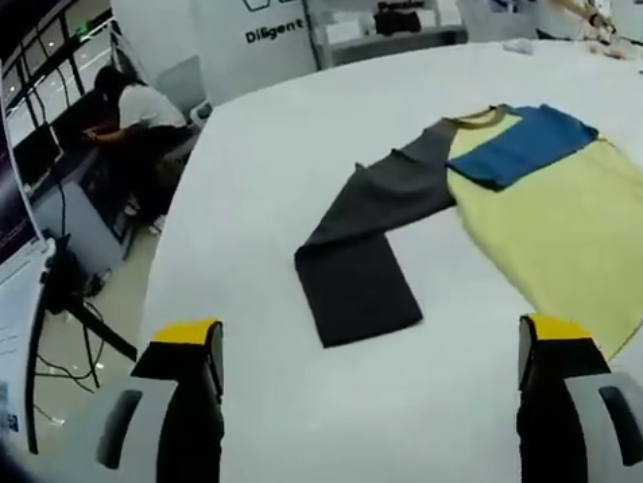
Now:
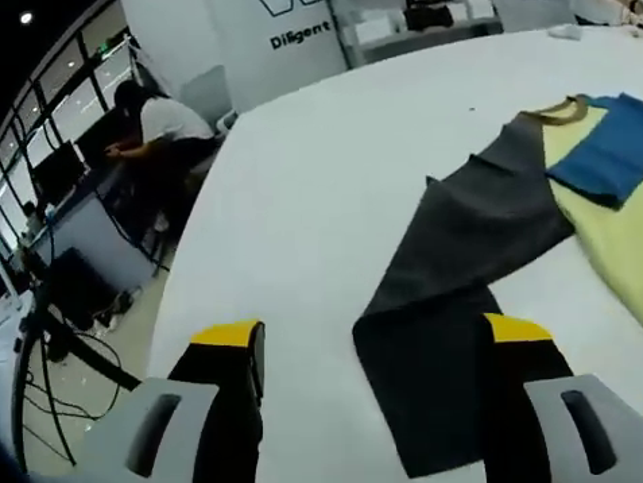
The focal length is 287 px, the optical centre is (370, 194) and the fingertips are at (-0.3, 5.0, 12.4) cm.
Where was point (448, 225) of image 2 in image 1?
[364, 195]
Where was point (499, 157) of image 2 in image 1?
[414, 151]
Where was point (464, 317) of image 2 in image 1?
[366, 250]
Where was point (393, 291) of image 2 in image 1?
[324, 232]
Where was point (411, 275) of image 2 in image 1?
[337, 224]
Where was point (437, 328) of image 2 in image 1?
[349, 256]
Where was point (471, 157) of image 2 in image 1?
[392, 150]
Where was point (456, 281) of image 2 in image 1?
[364, 229]
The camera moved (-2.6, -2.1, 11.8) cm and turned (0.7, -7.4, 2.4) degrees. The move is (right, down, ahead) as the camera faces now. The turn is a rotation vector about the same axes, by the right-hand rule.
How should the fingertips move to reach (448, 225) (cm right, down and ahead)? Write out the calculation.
Match in image 1: (364, 195)
Lens distortion: small
Without the rotation = (364, 195) rotated by (-0.7, 7.4, -2.4) degrees = (401, 198)
Disparity in x = 401 - 448 = -47 px
Pixels from centre = 401 - 370 = 31 px
Depth = (focal length · move right - pixels from centre · move ahead) / disparity = (287 · (-2.6) - 31 · 11.8) / (-47) = (-746.2 - 365.8) / (-47) = -1112 / (-47) = 23.7 cm
Right of the camera ≈ 6.6 cm
Down from the camera ≈ 2.7 cm
From the fingertips = (right, down, depth) - fingertips = (6.6, 2.7, 23.7) - (-0.3, 5.0, 12.4) = (6.9, -2.3, 11.3) cm
Would the fingertips close on that exact spot? no
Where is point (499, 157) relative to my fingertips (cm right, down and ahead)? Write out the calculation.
Match in image 1: (414, 151)
Lens distortion: too large to triangulate
Estimated depth ≈ 29.3 cm
Right of the camera ≈ 14.3 cm
Down from the camera ≈ -4.1 cm
From the fingertips = (right, down, depth) - fingertips = (14.3, -4.1, 29.3) - (-0.3, 5.0, 12.4) = (14.6, -9.1, 16.9) cm
Would the fingertips close on that exact spot? no
